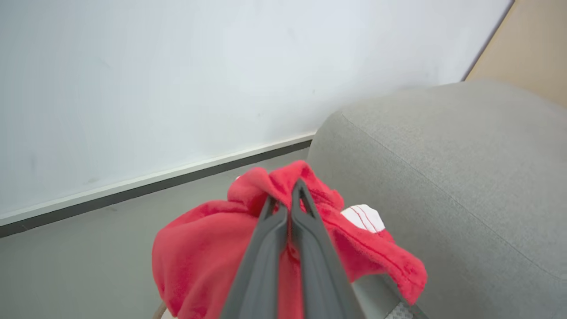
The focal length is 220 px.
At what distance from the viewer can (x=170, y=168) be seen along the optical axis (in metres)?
0.64

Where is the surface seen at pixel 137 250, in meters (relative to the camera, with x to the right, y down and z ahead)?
(-0.369, 0.206, 0.527)

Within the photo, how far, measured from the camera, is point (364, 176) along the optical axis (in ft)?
1.52

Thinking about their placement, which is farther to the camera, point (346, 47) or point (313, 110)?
point (313, 110)

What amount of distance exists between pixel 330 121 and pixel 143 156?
502 mm

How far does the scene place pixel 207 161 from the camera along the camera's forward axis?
689 millimetres

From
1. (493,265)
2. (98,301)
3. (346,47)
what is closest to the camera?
(493,265)

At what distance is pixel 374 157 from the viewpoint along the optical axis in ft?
1.47

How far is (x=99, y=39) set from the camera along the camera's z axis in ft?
1.24

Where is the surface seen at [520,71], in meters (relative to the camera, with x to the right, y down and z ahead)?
(1.248, -0.515, 1.068)

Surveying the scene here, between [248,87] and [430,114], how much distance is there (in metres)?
0.47

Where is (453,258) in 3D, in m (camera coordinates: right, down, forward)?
(0.284, 0.151, 0.353)

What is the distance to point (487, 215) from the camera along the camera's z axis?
0.34m

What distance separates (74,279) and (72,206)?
7.50 inches

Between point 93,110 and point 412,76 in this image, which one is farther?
point 412,76

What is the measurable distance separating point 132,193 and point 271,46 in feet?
1.88

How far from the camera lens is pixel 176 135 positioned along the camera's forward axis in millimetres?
583

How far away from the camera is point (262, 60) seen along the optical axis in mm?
578

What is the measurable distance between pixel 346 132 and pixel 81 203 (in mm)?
700

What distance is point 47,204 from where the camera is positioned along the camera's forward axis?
0.50m

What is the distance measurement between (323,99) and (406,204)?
1.694 ft

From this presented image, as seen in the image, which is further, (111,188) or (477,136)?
(111,188)

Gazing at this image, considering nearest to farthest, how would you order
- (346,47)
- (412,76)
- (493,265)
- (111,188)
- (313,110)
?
1. (493,265)
2. (111,188)
3. (346,47)
4. (313,110)
5. (412,76)
